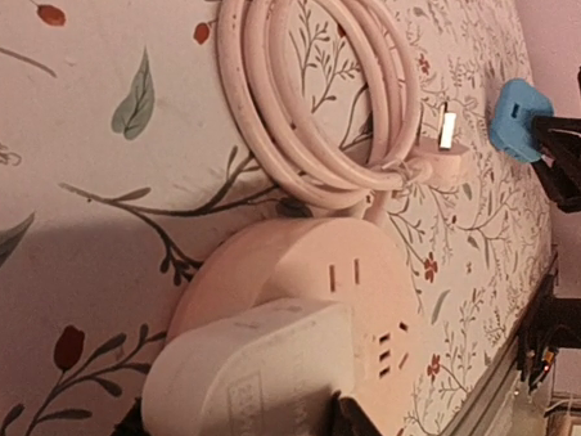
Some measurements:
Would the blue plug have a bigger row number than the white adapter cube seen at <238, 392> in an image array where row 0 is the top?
no
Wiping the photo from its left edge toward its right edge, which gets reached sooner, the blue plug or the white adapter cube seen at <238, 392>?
the white adapter cube
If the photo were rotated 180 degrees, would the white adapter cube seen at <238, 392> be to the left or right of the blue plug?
right
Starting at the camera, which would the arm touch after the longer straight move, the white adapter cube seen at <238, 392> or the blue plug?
the blue plug
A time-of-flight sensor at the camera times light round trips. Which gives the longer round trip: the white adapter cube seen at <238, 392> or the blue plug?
the blue plug
